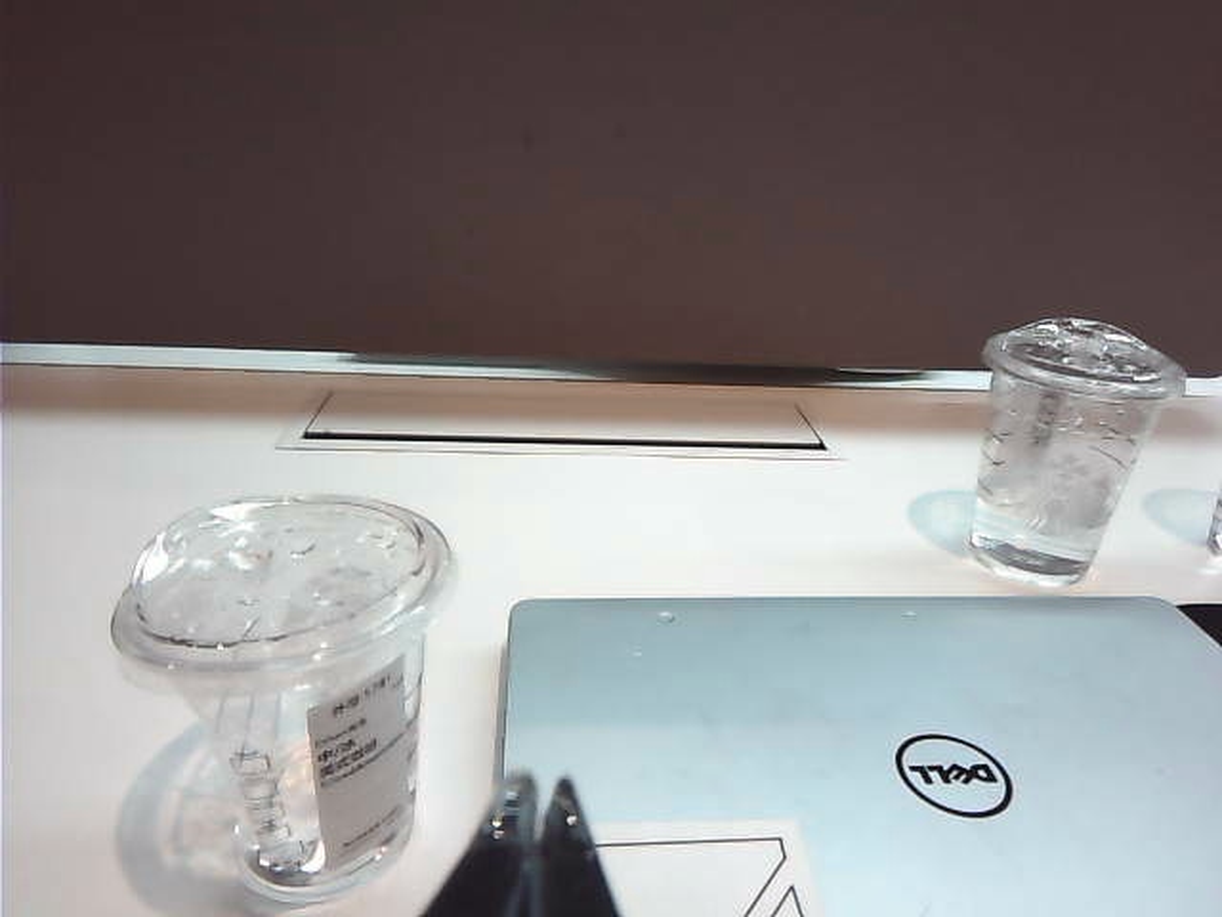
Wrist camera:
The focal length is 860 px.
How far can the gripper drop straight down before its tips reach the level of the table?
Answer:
174 millimetres
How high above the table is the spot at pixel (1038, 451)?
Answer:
78 millimetres
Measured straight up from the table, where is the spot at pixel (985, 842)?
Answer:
20 millimetres
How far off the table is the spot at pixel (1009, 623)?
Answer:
21 millimetres
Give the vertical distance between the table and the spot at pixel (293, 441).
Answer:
0 millimetres
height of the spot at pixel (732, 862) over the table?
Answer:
21 millimetres
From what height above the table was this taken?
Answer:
248 millimetres
